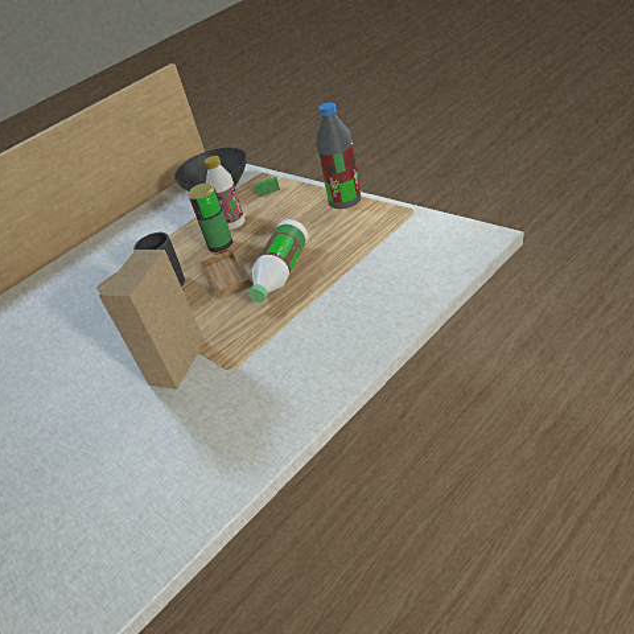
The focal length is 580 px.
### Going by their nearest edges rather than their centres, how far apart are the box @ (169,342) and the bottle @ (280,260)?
10 centimeters

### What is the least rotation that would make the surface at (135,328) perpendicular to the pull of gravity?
90°

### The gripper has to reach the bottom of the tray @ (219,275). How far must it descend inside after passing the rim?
1 centimeter

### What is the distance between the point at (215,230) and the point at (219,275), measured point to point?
9 centimeters

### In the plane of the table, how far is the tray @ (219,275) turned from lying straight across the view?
67°

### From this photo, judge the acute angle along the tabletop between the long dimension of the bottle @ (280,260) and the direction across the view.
72°

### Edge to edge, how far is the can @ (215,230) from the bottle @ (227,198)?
4 centimeters

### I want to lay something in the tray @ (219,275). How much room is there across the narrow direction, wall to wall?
6 centimeters

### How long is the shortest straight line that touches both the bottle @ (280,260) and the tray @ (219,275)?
2 centimeters

